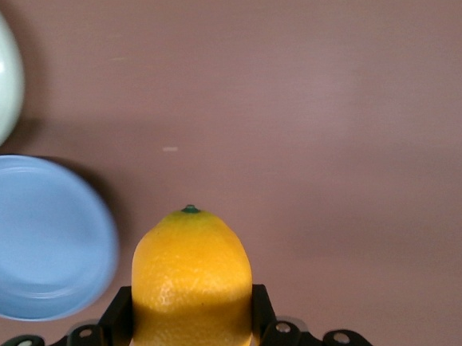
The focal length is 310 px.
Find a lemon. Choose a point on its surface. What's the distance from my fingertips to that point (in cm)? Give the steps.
Where the fingertips would meet: at (192, 298), depth ≈ 16.4 cm
Lemon: at (191, 270), depth ≈ 13.3 cm
Ahead = object depth − fingertip depth = 13.3 − 16.4 = -3.1 cm
Right of the fingertips ≈ 0.2 cm
Down from the fingertips ≈ -2.3 cm
Straight-line distance = √(ahead² + right² + down²) = √((-3.1)² + 0.2² + (-2.3)²) = 3.9 cm
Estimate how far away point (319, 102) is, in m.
0.334
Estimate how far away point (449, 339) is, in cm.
42.1
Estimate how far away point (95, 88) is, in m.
0.319
